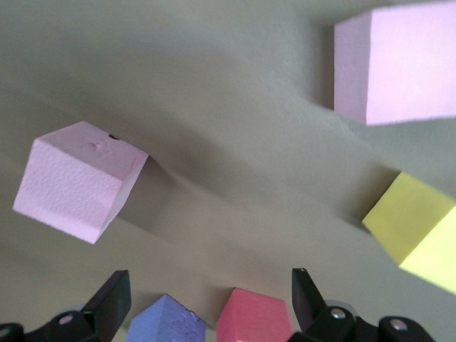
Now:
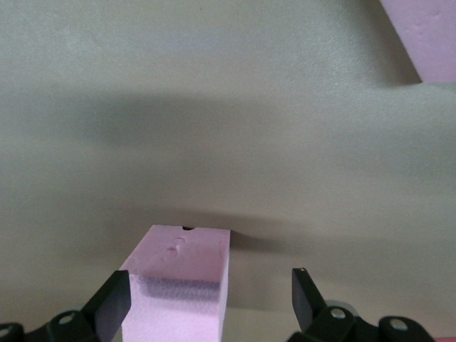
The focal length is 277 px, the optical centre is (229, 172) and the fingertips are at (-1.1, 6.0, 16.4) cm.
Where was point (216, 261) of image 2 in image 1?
[127, 167]
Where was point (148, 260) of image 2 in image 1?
[68, 142]
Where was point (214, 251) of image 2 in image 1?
[128, 162]
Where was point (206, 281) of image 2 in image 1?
[112, 176]
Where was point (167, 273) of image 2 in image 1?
[81, 158]
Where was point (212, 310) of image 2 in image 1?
[108, 197]
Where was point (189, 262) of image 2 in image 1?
[103, 159]
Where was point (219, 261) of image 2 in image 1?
[129, 168]
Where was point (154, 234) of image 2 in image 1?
[81, 128]
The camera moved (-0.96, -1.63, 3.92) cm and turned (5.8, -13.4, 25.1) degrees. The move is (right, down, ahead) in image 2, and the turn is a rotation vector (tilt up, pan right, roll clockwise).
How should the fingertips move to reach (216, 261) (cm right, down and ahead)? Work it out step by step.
In image 1: (127, 167)
Lens distortion: small
Corrected for the turn = (127, 167) rotated by (-5.8, 13.4, -25.1) degrees = (206, 222)
Disparity in y = 222 - 261 = -39 px
Pixels from centre = 222 - 172 = 50 px
Depth = (focal length * move down - pixels from centre * move ahead) / disparity = (277 * (-1.63) - 50 * 3.92) / (-39) = (-451.51 - 196) / (-39) = -647.51 / (-39) = 16.6 cm
Right of the camera = (x - centre x) * depth / focal length = (216 - 229) * 16.6 / 277 = -0.8 cm
Down from the camera = (y - centre y) * depth / focal length = (261 - 172) * 16.6 / 277 = 5.3 cm
Offset = (right, down, depth) - fingertips = (-0.8, 5.3, 16.6) - (-1.1, 6.0, 16.4) = (0.3, -0.7, 0.2) cm
Is that point where the fingertips would close? yes
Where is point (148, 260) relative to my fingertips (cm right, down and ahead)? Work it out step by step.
In image 1: (68, 142)
Lens distortion: small
Corrected for the turn = (68, 142) rotated by (-5.8, 13.4, -25.1) degrees = (151, 222)
Disparity in y = 222 - 260 = -38 px
Pixels from centre = 222 - 172 = 50 px
Depth = (focal length * move down - pixels from centre * move ahead) / disparity = (277 * (-1.63) - 50 * 3.92) / (-38) = (-451.51 - 196) / (-38) = -647.51 / (-38) = 17.0 cm
Right of the camera = (x - centre x) * depth / focal length = (148 - 229) * 17.0 / 277 = -5.0 cm
Down from the camera = (y - centre y) * depth / focal length = (260 - 172) * 17.0 / 277 = 5.4 cm
Offset = (right, down, depth) - fingertips = (-5.0, 5.4, 17.0) - (-1.1, 6.0, 16.4) = (-3.9, -0.6, 0.6) cm
Is that point where the fingertips would close? maybe
